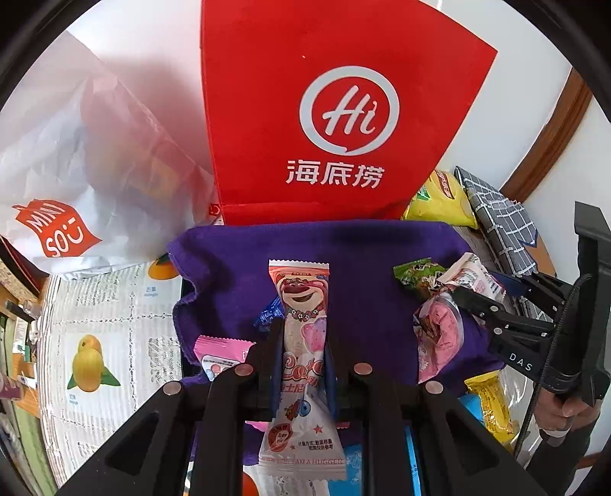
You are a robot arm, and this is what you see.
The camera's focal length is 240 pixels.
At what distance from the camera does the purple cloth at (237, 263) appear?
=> 23.6 centimetres.
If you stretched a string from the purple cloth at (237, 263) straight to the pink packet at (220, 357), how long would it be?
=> 11.3 centimetres.
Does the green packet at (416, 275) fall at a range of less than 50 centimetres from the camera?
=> Yep.
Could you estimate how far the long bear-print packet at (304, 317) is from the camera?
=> 10.9 centimetres.
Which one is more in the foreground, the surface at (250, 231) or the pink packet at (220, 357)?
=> The pink packet at (220, 357).
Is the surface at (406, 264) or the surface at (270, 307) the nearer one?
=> The surface at (270, 307).
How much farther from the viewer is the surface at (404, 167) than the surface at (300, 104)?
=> 6.1 centimetres.
